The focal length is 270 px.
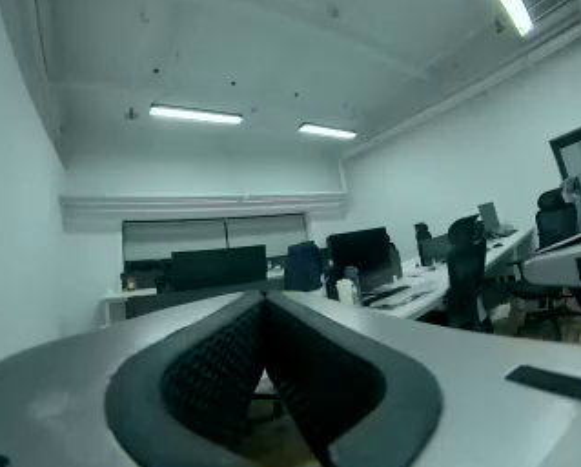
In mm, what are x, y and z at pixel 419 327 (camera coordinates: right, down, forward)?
(40, 31, 86)

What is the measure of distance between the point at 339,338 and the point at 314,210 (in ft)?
18.585

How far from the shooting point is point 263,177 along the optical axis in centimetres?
491.0

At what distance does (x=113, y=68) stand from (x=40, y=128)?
1.209 m

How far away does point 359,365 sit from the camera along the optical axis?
0.245 ft

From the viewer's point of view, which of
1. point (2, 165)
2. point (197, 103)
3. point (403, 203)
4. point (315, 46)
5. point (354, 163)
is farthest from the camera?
point (354, 163)

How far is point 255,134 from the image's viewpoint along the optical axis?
487.0cm

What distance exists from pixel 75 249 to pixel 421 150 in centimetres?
572.7

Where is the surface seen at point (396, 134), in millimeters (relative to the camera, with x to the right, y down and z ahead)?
(2015, -1761, 4799)

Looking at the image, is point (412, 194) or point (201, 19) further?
point (412, 194)

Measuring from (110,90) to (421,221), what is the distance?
200.31 inches

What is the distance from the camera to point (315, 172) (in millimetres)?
5578

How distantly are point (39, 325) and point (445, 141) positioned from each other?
5.722 metres

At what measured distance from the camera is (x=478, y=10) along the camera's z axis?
2.524m

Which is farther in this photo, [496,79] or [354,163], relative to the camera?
[354,163]

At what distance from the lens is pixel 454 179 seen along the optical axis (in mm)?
4073

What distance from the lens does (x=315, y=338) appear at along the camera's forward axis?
8.9 centimetres

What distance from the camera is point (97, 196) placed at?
10.625 ft

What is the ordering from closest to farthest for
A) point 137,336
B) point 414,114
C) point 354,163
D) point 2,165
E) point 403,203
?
1. point 137,336
2. point 2,165
3. point 414,114
4. point 403,203
5. point 354,163

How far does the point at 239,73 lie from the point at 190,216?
2.372 m

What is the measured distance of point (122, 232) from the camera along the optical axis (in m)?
3.807

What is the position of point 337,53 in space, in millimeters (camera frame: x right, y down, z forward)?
(688, -2301, 3092)

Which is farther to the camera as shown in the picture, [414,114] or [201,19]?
[414,114]
